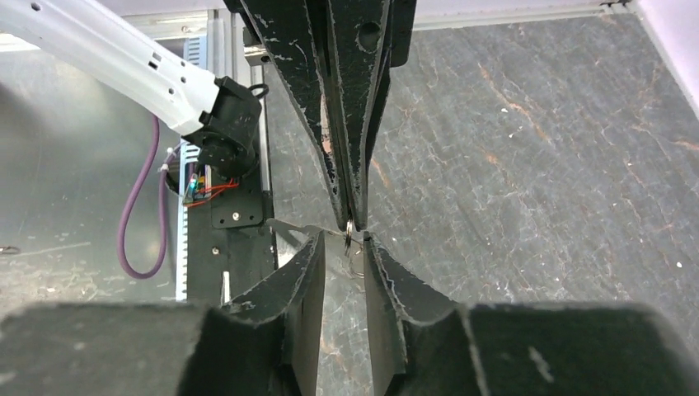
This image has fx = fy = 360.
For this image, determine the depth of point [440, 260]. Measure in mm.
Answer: 482 millimetres
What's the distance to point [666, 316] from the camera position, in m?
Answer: 0.465 metres
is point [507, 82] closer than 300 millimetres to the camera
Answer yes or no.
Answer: no
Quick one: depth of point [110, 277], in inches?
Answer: 17.9 inches
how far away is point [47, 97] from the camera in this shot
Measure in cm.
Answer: 55.1 centimetres
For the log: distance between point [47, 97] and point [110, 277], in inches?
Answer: 12.6 inches
